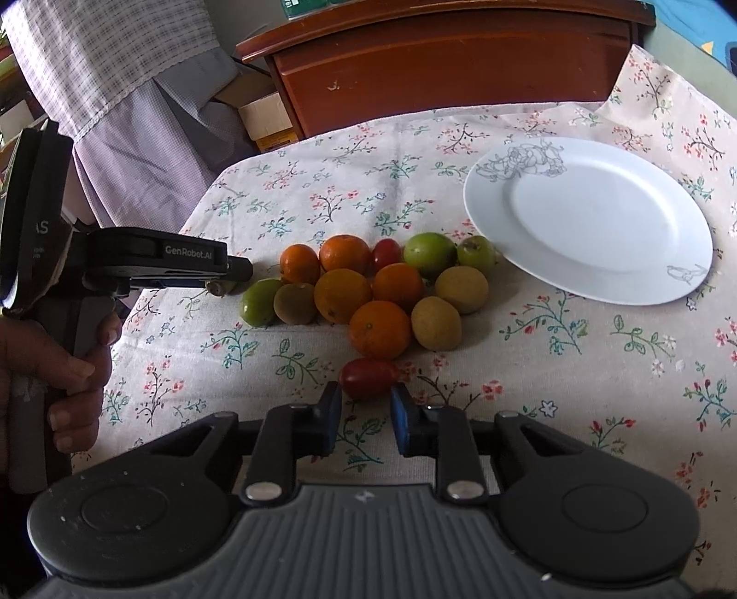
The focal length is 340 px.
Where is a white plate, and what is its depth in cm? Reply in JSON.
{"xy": [584, 215], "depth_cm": 20.7}
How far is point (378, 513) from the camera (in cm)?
5.1
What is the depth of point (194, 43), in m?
0.426
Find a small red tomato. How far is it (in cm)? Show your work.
Pixel: (364, 379)
Edge pixels: (362, 357), (376, 397)
Size in pixels = √((376 − 362)² + (397 − 357)²) = 42 px
Physical size ≈ 2.1 cm
Depth = focal length × physical size ÷ size in pixels = 340 × 2.1 ÷ 42 = 17.0 cm
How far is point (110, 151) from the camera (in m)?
0.441
